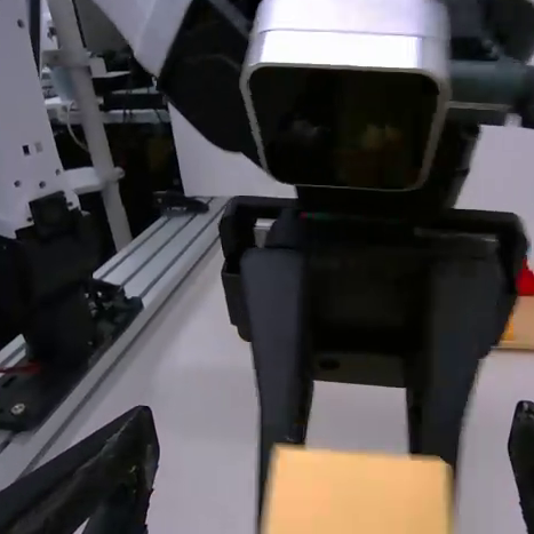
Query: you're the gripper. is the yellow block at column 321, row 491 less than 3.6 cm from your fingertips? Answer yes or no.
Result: yes
